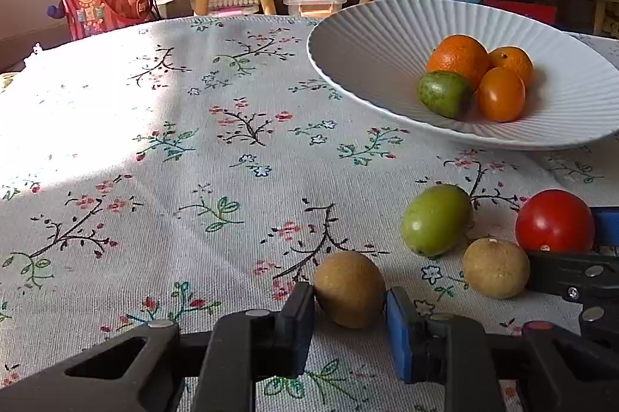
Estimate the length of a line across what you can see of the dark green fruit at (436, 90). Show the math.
Real size ≈ 3.2 cm
Edges: (418, 85), (470, 100)
Size in pixels = √((470 − 418)² + (100 − 85)²) = 54 px
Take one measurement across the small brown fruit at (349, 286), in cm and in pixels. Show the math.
Real size ≈ 2.7 cm
Edges: (349, 251), (349, 328)
Size in pixels = 328 − 251 = 77 px
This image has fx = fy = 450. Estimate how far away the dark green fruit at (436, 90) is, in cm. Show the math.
Depth = focal length × real size ÷ size in pixels = 450 × 3.2 ÷ 54 = 26.7 cm
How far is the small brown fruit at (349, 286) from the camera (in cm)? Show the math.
Depth = focal length × real size ÷ size in pixels = 450 × 2.7 ÷ 77 = 15.8 cm
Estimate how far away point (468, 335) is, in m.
0.092
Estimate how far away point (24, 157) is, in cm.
22.2
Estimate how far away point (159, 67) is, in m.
0.310
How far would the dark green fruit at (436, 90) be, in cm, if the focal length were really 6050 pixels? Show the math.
Depth = focal length × real size ÷ size in pixels = 6050 × 3.2 ÷ 54 = 358.5 cm
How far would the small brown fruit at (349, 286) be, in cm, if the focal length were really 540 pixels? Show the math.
Depth = focal length × real size ÷ size in pixels = 540 × 2.7 ÷ 77 = 18.9 cm
